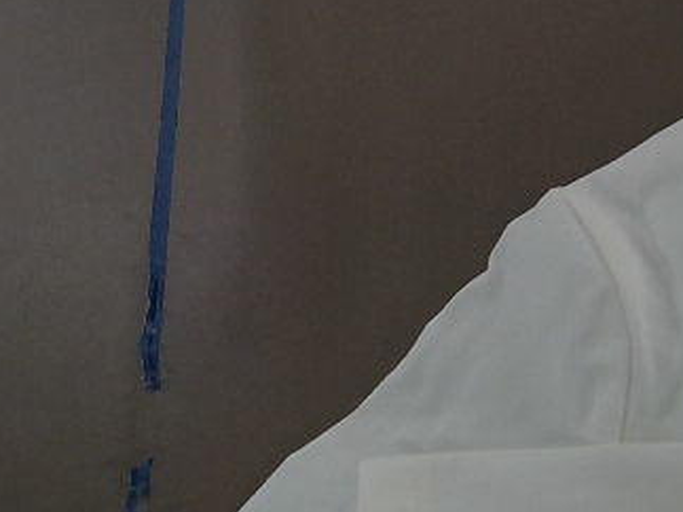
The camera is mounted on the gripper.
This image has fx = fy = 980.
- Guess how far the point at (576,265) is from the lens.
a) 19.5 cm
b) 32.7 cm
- b
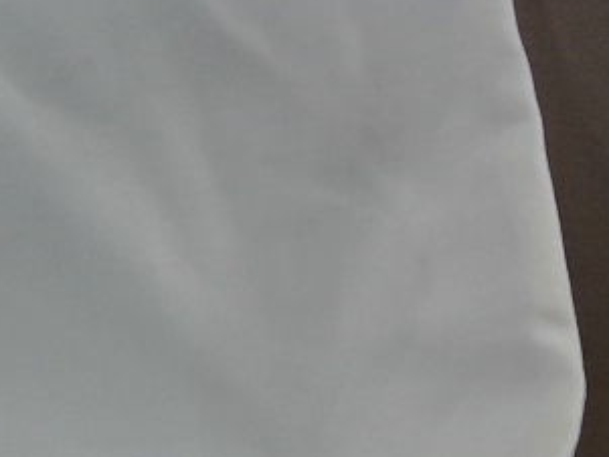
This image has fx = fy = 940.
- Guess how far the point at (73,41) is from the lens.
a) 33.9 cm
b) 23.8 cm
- b
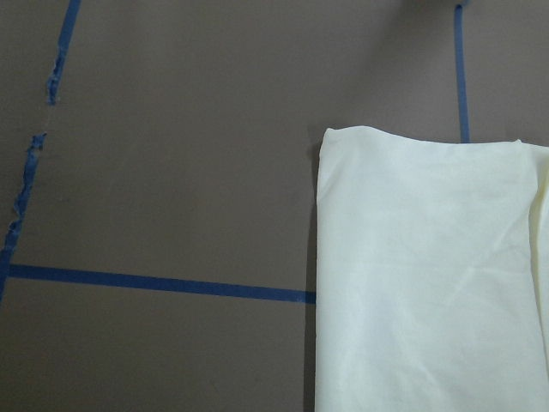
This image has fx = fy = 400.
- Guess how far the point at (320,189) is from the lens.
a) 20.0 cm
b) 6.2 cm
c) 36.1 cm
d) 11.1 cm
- c
